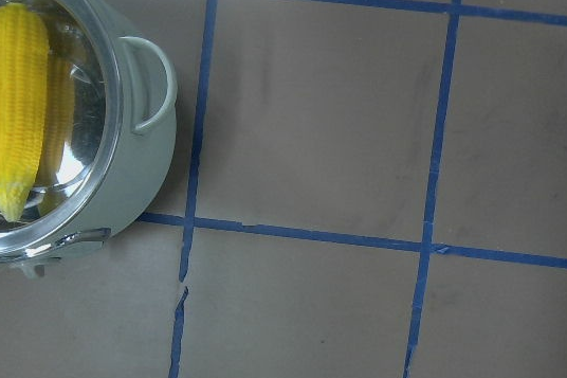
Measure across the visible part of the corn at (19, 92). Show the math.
True span: about 18.0 cm
Edges: (19, 4), (19, 218)
Span in the image = 218 - 4 = 214 px
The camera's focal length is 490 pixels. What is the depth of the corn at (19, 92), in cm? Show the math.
Depth = focal length * true span / span in the image = 490 * 18.0 / 214 = 41.2 cm
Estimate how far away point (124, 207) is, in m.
0.425
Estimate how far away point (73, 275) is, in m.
0.510
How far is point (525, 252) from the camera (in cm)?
49.4
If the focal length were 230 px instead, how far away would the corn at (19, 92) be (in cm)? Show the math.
Depth = focal length * true span / span in the image = 230 * 18.0 / 214 = 19.3 cm
